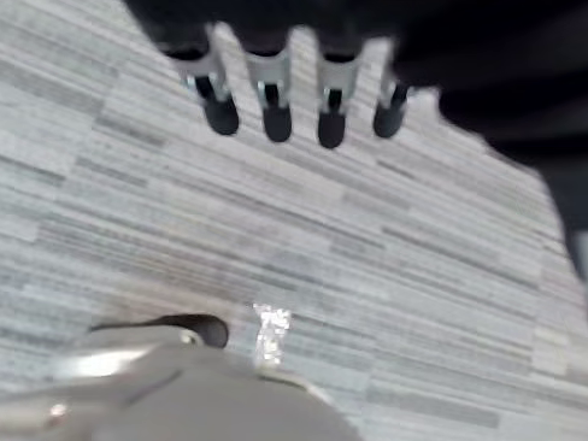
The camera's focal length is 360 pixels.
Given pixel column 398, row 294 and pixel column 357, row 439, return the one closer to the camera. Pixel column 357, row 439
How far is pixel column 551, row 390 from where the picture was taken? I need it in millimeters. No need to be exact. Roughly 730 mm
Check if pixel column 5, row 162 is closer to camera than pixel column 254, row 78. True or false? False
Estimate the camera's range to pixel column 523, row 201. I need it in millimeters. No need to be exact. Roughly 779 mm
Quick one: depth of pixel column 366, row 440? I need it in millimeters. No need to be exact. Roughly 629 mm
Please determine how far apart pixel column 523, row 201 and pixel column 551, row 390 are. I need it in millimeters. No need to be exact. Roughly 400 mm
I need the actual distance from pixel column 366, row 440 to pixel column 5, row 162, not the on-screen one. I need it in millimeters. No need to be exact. Roughly 697 mm
